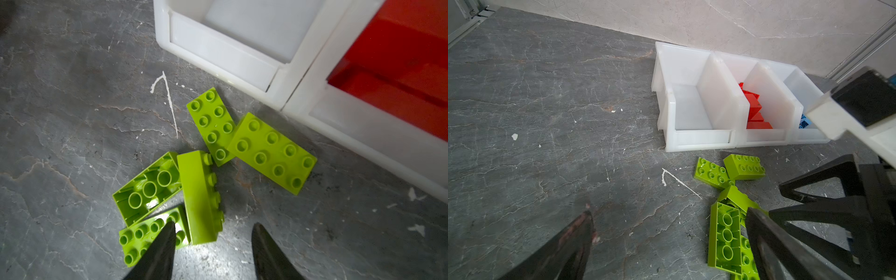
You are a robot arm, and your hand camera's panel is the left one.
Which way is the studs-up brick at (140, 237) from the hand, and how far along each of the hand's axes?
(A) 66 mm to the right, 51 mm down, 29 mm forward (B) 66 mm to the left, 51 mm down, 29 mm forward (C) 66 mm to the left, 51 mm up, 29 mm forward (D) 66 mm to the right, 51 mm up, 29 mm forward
B
